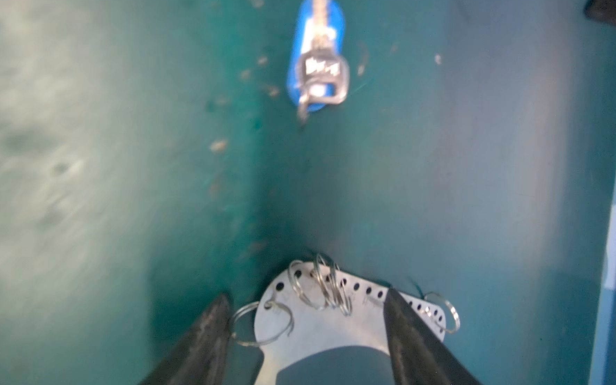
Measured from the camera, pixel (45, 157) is 2.6 inches away.
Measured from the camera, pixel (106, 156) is 2.9 inches away.
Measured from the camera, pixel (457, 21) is 5.7 inches away.
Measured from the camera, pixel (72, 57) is 2.5 inches away.
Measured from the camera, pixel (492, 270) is 8.3 inches away.
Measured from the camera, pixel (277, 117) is 3.8 inches away.
